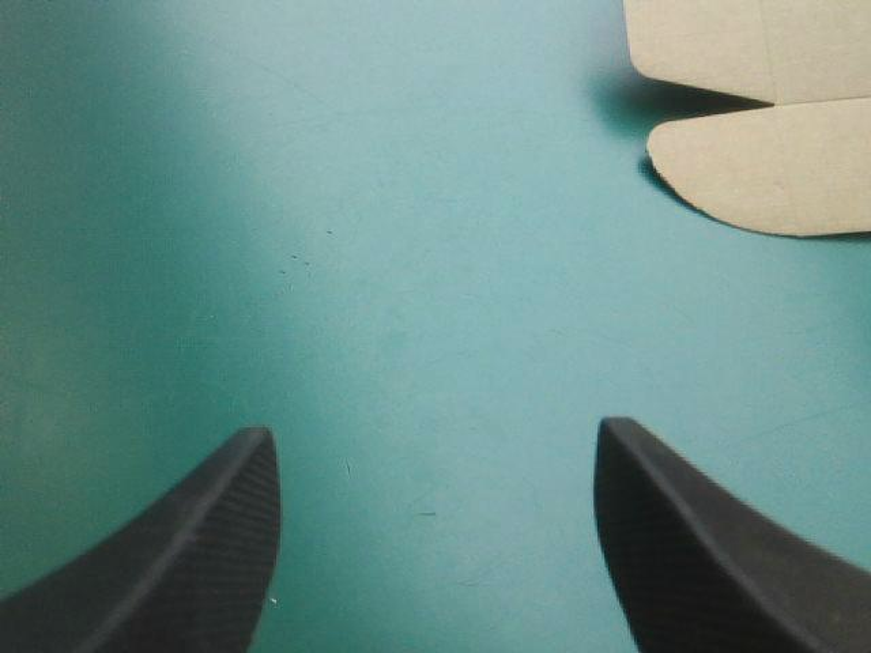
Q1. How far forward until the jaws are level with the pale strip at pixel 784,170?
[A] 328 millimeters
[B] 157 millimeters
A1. [A] 328 millimeters

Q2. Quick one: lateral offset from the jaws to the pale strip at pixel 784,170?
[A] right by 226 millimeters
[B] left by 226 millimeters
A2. [A] right by 226 millimeters

